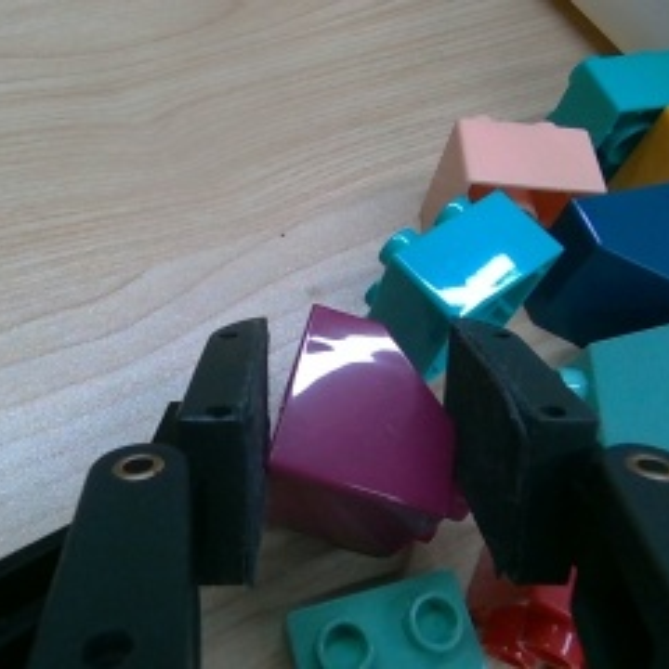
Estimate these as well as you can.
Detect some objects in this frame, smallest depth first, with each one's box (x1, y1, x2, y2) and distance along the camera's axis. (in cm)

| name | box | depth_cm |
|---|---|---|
| red toy block | [466, 549, 585, 669] | 9.7 |
| teal toy block | [287, 571, 485, 669] | 10.2 |
| teal toy block | [365, 192, 563, 379] | 11.8 |
| pink toy block | [421, 117, 605, 231] | 13.2 |

